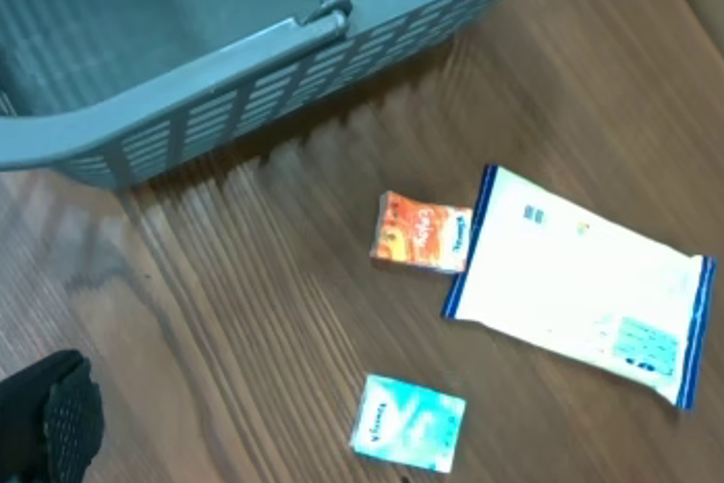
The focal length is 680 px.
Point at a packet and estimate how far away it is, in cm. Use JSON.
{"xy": [575, 285], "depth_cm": 56.6}
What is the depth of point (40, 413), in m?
0.08
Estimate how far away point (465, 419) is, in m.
0.53
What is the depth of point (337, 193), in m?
0.55
